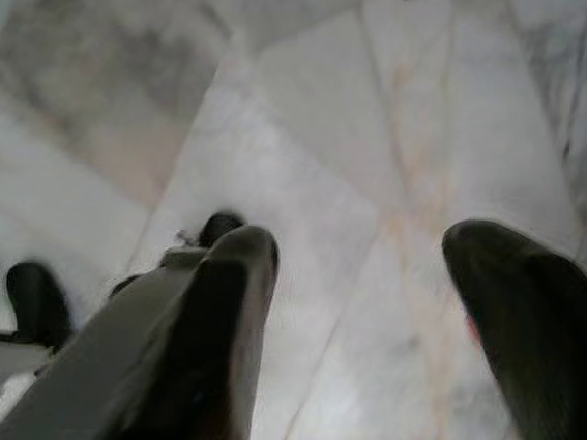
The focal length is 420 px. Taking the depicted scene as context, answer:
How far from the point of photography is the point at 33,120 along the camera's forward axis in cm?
60.8

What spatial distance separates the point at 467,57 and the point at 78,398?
69.1cm

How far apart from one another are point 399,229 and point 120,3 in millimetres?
535

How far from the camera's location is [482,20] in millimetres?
647

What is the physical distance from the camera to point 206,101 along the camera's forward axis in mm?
621

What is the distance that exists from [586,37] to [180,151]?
66.6 centimetres

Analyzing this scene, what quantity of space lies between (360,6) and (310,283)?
430 millimetres

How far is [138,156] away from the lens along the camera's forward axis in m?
0.615

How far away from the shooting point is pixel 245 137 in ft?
2.048

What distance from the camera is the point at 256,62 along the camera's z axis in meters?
0.625

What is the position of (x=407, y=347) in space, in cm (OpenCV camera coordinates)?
(17.4, 19.5, 64.5)

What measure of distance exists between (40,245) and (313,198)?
0.401m

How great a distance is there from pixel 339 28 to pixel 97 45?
359 mm

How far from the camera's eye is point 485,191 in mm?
648

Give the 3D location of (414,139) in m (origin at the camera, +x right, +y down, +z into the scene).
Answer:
(0.186, -0.123, 0.641)

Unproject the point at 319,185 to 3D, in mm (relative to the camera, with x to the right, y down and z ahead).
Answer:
(39, -51, 633)

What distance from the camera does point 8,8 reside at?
60.6cm

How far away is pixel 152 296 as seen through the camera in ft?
0.524
